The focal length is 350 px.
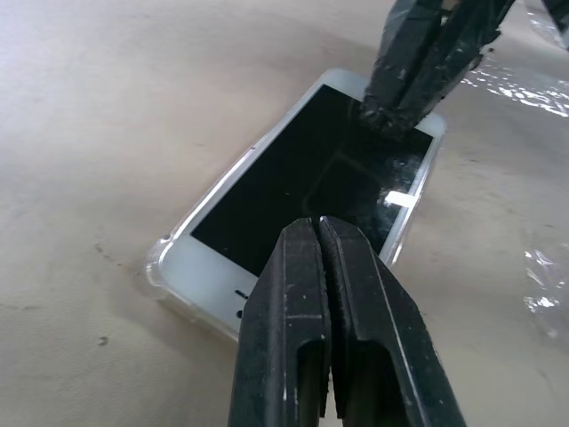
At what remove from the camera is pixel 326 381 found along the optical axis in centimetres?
6.0

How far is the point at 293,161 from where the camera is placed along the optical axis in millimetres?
128

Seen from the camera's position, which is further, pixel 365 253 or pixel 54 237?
pixel 54 237

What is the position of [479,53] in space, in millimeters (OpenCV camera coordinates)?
(67, -55, 118)

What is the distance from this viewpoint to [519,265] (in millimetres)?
129

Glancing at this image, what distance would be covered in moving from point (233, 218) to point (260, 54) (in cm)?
9.9

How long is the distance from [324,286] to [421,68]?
0.096 metres

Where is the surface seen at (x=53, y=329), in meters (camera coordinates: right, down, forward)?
(-0.060, 0.030, 0.090)

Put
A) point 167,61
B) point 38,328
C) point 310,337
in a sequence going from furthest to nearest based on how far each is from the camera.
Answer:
1. point 167,61
2. point 38,328
3. point 310,337

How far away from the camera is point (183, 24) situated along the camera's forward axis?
0.174m

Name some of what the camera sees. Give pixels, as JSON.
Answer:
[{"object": "clear plastic phone case", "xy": [159, 259]}]

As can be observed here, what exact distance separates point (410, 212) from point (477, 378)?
0.185 feet

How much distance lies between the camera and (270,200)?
0.384 feet

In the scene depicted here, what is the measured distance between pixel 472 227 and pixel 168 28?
0.539ft

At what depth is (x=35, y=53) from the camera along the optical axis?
0.469 feet

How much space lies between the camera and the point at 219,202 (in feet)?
0.373

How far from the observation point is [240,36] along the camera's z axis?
0.579 feet

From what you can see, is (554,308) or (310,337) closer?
(310,337)
